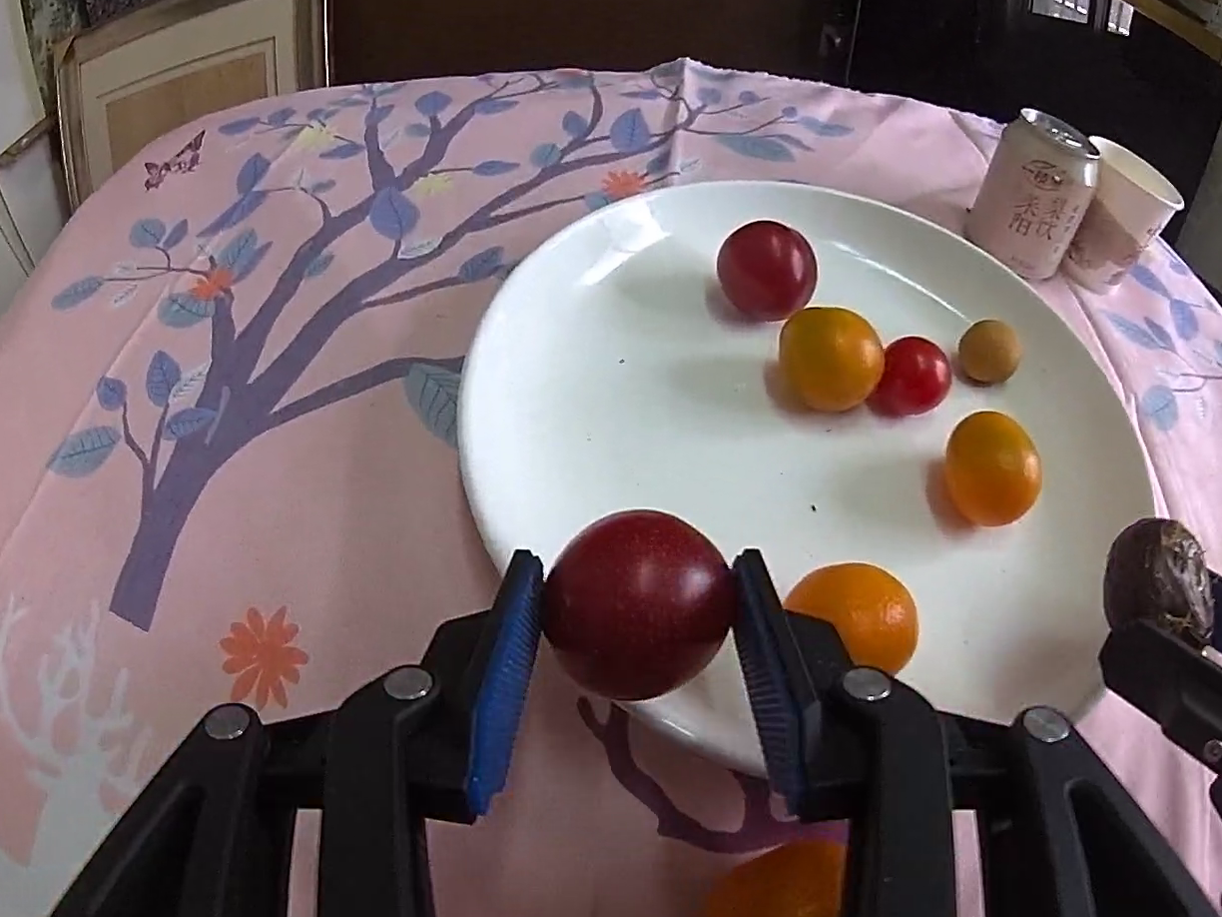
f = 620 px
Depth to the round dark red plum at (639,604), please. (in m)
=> 0.107 metres
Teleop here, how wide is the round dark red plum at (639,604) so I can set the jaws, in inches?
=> 1.5 inches
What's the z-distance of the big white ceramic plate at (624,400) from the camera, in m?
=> 0.220 metres
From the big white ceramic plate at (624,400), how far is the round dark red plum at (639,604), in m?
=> 0.120 metres
